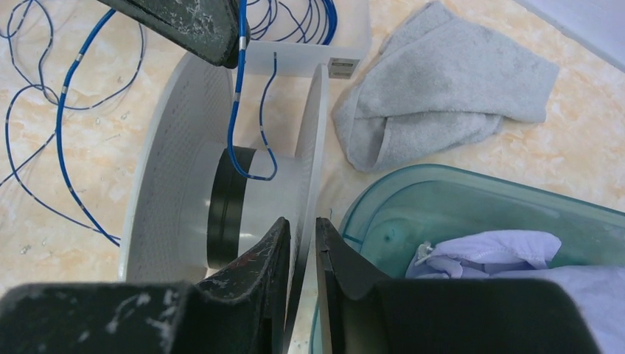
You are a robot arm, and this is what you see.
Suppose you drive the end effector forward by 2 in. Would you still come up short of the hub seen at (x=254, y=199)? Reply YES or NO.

NO

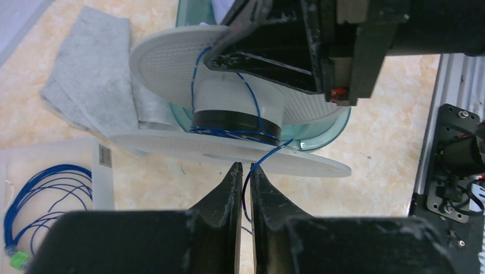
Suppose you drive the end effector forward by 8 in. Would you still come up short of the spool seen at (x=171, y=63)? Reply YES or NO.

NO

